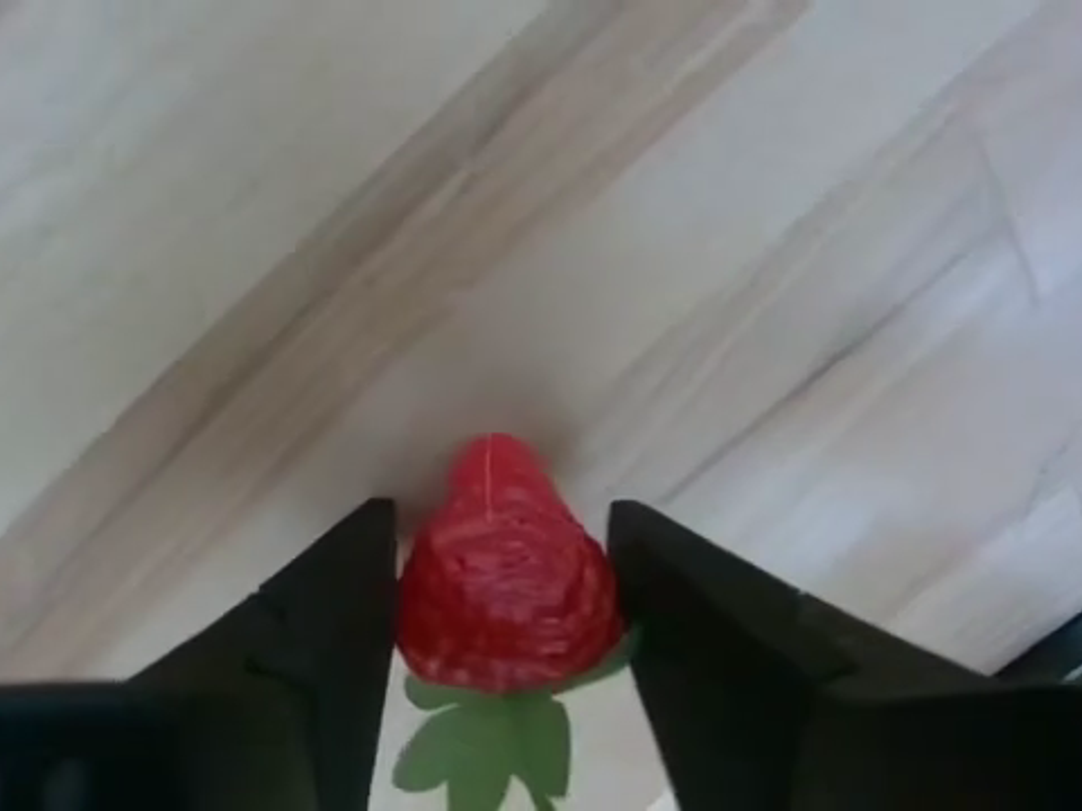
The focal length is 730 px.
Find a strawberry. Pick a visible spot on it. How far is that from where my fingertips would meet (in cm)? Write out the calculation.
Where the fingertips would meet: pixel (513, 539), depth ≈ 11.0 cm
Strawberry: pixel (512, 627), depth ≈ 9.1 cm
Forward = object depth - fingertip depth = 9.1 - 11.0 = -1.9 cm
Right of the fingertips ≈ -0.2 cm
Down from the fingertips ≈ 0.8 cm
Total distance = √(forward² + right² + down²) = √((-1.9)² + (-0.2)² + 0.8²) = 2.1 cm
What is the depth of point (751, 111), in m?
0.094
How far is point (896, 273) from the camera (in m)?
0.111
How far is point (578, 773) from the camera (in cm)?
14.7
